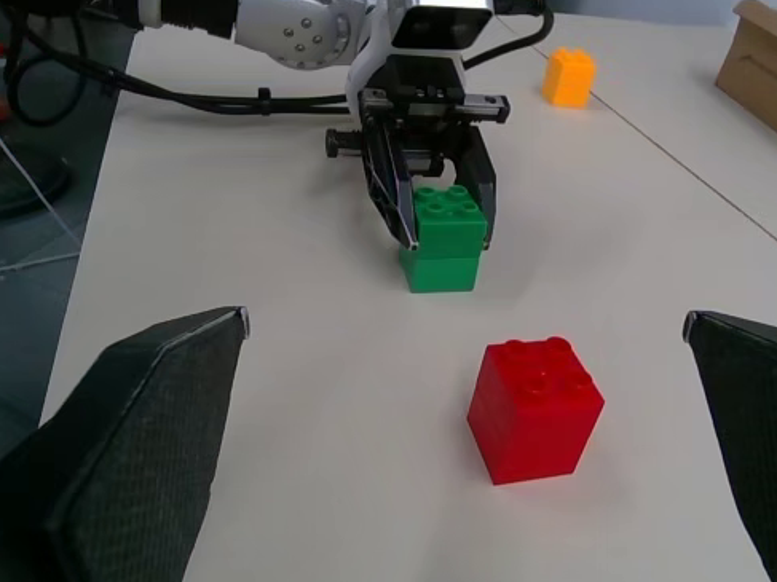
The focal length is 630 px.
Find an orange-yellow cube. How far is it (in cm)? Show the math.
Location: (570, 69)
Edge pixels: (563, 106), (575, 50)
Size in the image = sqrt((575 - 563)^2 + (106 - 50)^2) = 57 px
True size: about 4.6 cm
Depth = focal length * true size / size in the image = 630 * 4.6 / 57 = 50.8 cm
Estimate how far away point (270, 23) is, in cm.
34.8
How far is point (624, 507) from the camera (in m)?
0.209
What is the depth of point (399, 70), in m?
0.310
